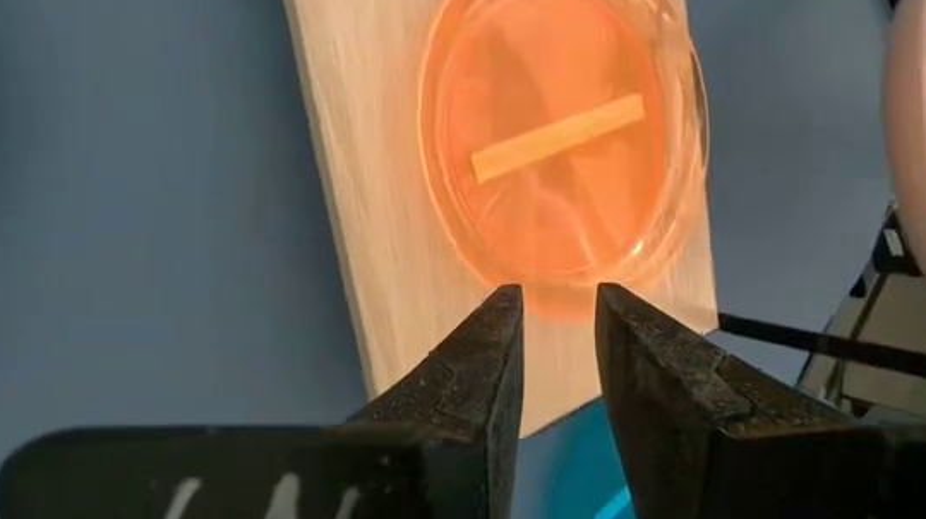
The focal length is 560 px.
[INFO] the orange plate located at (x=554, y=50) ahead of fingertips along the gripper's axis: 15 cm
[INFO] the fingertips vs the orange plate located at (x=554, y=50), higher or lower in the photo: lower
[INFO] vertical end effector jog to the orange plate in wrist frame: 4 cm up
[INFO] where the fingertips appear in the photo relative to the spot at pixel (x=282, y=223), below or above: below
